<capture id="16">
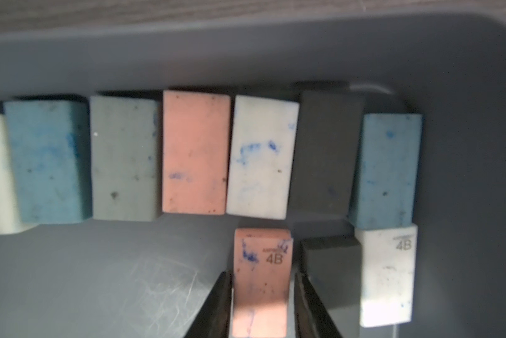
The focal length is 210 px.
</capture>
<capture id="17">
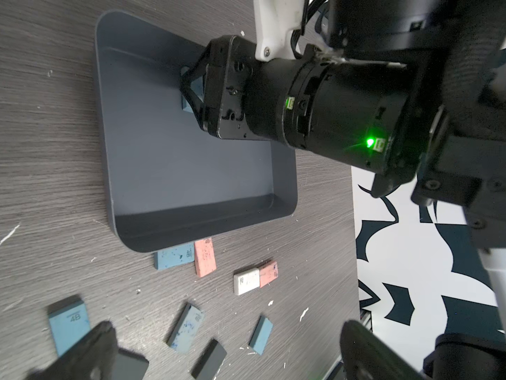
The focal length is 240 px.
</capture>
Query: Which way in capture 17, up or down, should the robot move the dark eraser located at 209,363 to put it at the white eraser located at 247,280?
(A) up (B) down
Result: A
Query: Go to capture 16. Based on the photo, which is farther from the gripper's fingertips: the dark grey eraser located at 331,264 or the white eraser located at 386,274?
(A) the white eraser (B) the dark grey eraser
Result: A
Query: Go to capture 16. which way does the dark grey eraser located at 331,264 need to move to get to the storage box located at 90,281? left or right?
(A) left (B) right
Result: A
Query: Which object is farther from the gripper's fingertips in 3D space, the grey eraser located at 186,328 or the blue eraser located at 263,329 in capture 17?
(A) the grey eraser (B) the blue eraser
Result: B
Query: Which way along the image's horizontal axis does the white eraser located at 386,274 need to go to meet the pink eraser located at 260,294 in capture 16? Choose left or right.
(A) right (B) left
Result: B
